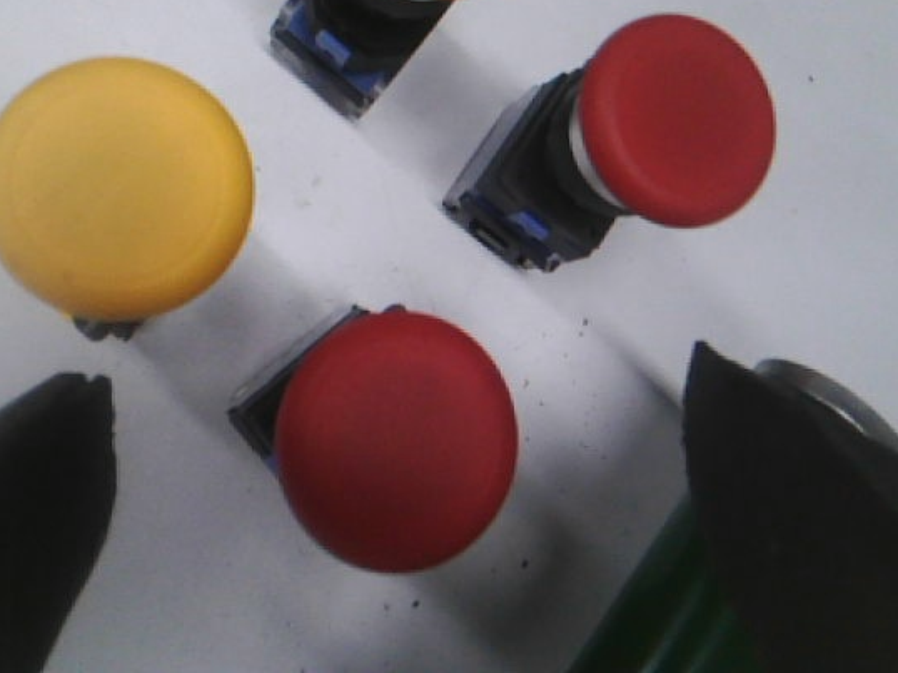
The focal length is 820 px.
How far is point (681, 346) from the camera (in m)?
0.226
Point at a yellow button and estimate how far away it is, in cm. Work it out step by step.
Location: (117, 167)
Edges: (116, 59), (116, 319)
Size in pixels = 319 - 59 = 260 px
Physical size ≈ 3.9 cm
Distance = focal length · physical size / size in pixels = 820 · 3.9 / 260 = 12.3 cm
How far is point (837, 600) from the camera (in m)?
0.073
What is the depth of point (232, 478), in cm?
18.9
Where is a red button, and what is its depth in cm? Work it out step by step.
Location: (394, 431)
Edges: (339, 556), (453, 328)
Size in pixels = √((453 - 339)² + (556 - 328)²) = 255 px
Physical size ≈ 3.8 cm
Distance = focal length · physical size / size in pixels = 820 · 3.8 / 255 = 12.2 cm
